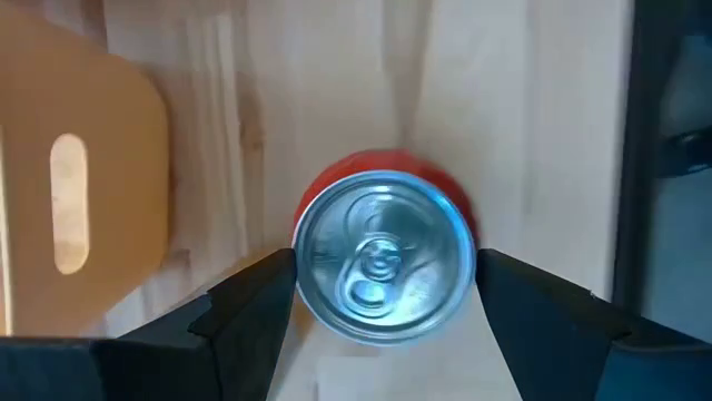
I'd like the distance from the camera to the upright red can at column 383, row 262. 0.106 metres.
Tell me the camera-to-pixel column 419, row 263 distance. 0.105 metres.
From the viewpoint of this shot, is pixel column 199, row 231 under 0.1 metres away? No.
